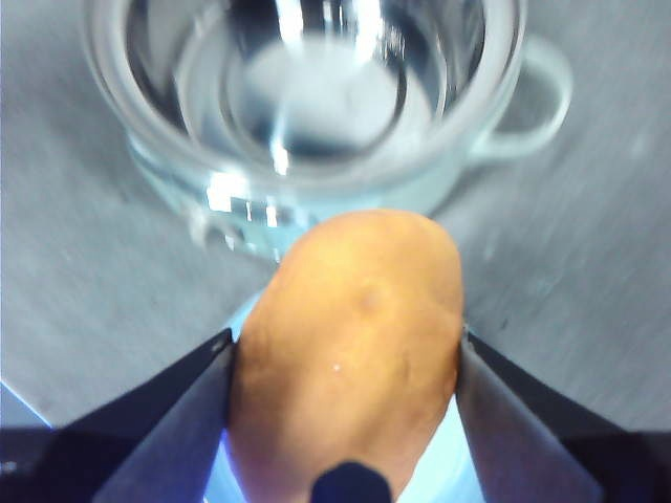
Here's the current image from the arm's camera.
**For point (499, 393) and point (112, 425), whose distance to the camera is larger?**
Point (499, 393) lies farther out.

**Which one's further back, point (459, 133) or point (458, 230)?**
Point (458, 230) is farther.

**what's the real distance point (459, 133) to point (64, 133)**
Looks like 31.2 cm.

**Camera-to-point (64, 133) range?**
Roughly 37.4 cm from the viewpoint.

